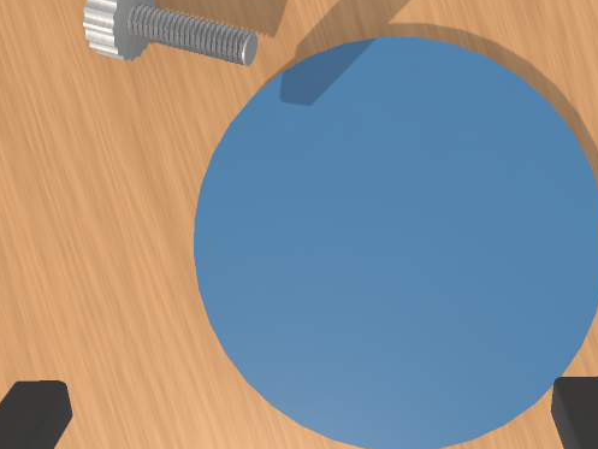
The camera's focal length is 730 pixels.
In this image, the depth of the coaster @ [400, 244] is roughly 0.166 metres.
In this image, the depth of the bolt @ [136, 21] is roughly 0.169 metres.
In this image, the depth of the point at [415, 11] is roughly 0.166 metres.
In this image, the depth of the point at [271, 176] is roughly 0.173 metres.
In this image, the depth of the point at [116, 113] is roughly 0.186 metres.
In this image, the depth of the point at [490, 229] is roughly 0.160 metres.
The estimated depth of the point at [341, 19] from the camera is 0.170 metres.
Measured from the camera, the point at [267, 110] is 0.172 metres away.
